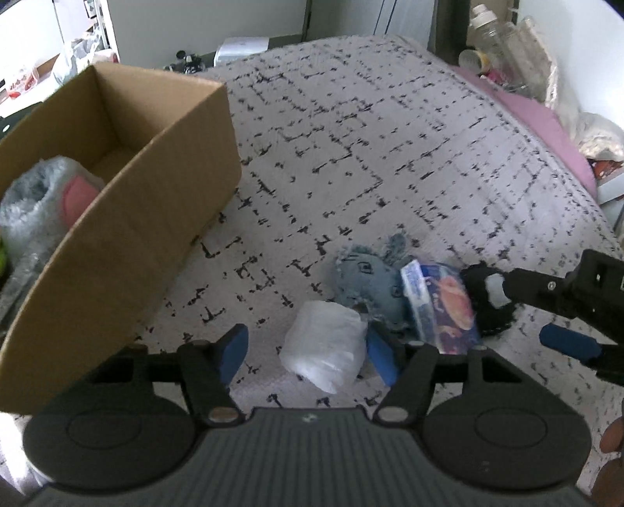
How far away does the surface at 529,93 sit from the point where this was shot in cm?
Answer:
roughly 38.9 centimeters
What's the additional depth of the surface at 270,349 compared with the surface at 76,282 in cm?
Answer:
roughly 7.6 centimeters
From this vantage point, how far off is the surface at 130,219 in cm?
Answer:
roughly 11.1 centimeters
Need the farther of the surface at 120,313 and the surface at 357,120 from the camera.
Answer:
the surface at 357,120
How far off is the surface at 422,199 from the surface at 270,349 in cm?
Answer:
roughly 17.0 centimeters
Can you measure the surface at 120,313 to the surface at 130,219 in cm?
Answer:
roughly 5.2 centimeters
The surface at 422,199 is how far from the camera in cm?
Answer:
roughly 22.9 centimeters
